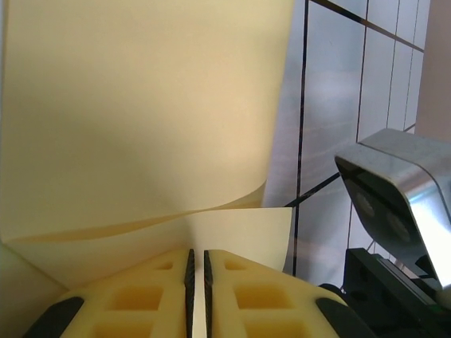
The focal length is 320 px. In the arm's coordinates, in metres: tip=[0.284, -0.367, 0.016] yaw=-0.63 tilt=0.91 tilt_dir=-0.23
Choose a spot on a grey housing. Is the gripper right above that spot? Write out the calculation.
Grey housing: pixel (399, 186)
Going straight down, the gripper lands at: (179, 255)
Error right in the image: about 0.040 m
Error up in the image: about 0.023 m
Image right, in the arm's axes = (cos(yaw), sin(yaw)) = (cos(-0.63), sin(-0.63)) = (0.808, -0.589)
Image up, in the arm's axes = (-sin(yaw), cos(yaw)) = (0.589, 0.808)
Move = error right * image right + error up * image up = 0.040 * (0.808, -0.589) + 0.023 * (0.589, 0.808) = (0.046, -0.005) m
New position = tip + move = (0.284, -0.367) + (0.046, -0.005) = (0.330, -0.372) m
Length of the move = sqrt(0.046^2 + (-0.005)^2) = 0.046 m
Lined up (within 0.02 m)? 0.046 >= 0.02, so no
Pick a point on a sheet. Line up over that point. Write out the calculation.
Sheet: pixel (148, 91)
Going straight down, the gripper lands at: (179, 255)
Error right in the image: about -0.012 m
Error up in the image: about 0.051 m
Image right, in the arm's axes = (cos(yaw), sin(yaw)) = (cos(-0.63), sin(-0.63)) = (0.808, -0.589)
Image up, in the arm's axes = (-sin(yaw), cos(yaw)) = (0.589, 0.808)
Move = error right * image right + error up * image up = -0.012 * (0.808, -0.589) + 0.051 * (0.589, 0.808) = (0.020, 0.048) m
New position = tip + move = (0.284, -0.367) + (0.020, 0.048) = (0.304, -0.319) m
Length of the move = sqrt(0.020^2 + 0.048^2) = 0.052 m
Already lined up (within 0.02 m)? 0.052 >= 0.02, so no
